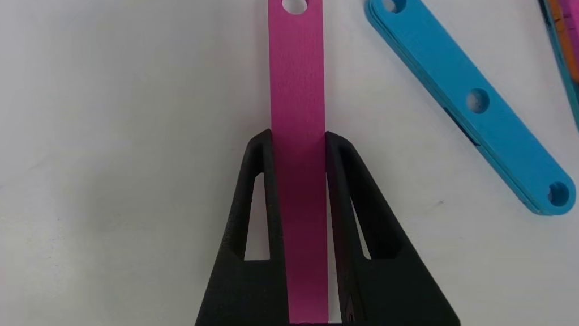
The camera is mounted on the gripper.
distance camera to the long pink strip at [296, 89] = 12.0cm.
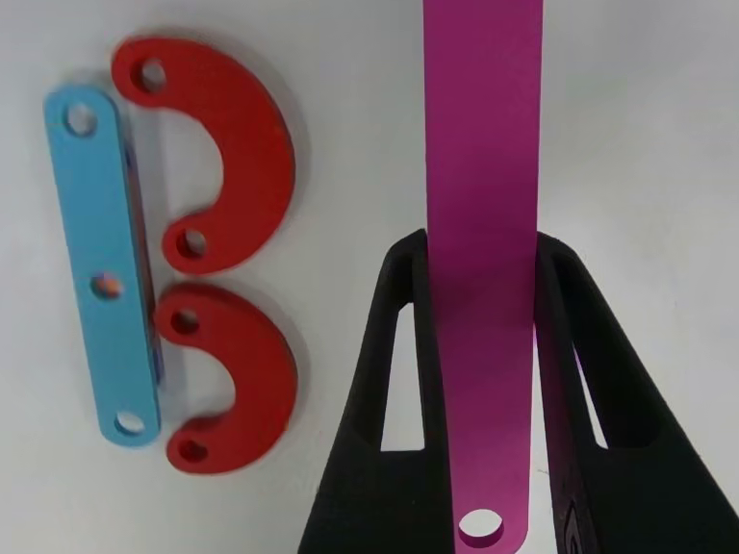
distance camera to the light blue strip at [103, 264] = 20.1cm.
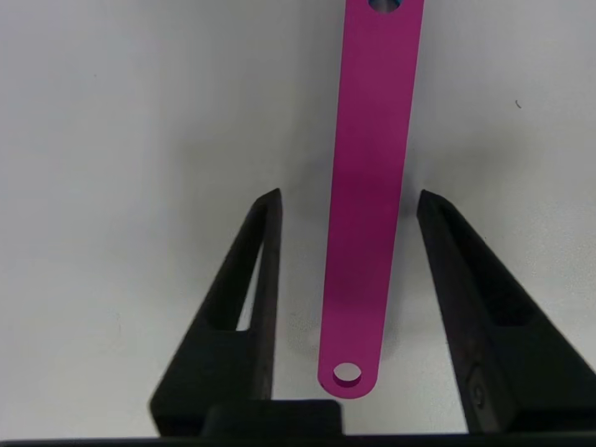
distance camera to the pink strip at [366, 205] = 10.7cm.
